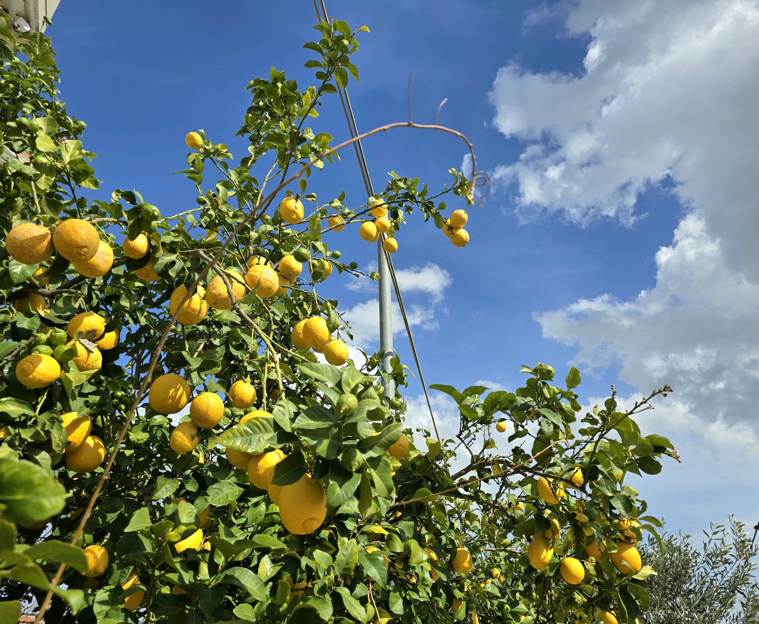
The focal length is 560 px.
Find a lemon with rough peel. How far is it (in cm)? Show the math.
Position in the image: (303, 506)
Edge pixels: (297, 534), (308, 474)
Span in the image = sqrt((308 - 297)^2 + (534 - 474)^2) = 61 px
True span: about 8.2 cm
Depth = focal length * true span / span in the image = 560 * 8.2 / 61 = 75.3 cm
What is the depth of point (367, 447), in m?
0.722
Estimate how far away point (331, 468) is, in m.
0.715
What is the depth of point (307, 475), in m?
0.758
